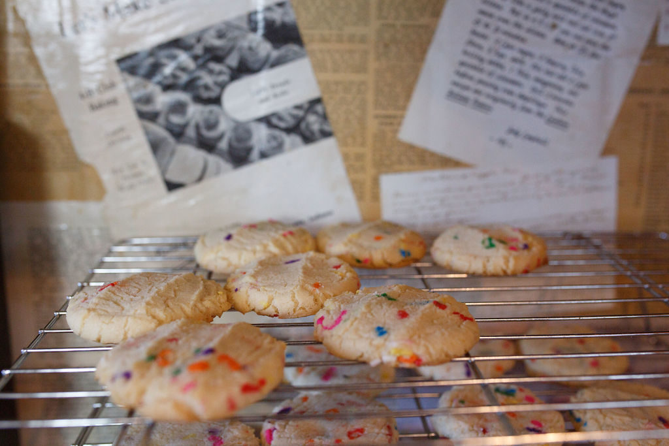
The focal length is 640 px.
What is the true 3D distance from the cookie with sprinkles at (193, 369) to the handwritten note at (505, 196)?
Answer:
about 28.4 cm
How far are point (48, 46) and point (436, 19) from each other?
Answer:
about 26.3 cm
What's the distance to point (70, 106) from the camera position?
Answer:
about 43.5 cm
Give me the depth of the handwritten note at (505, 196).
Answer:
about 47.7 cm
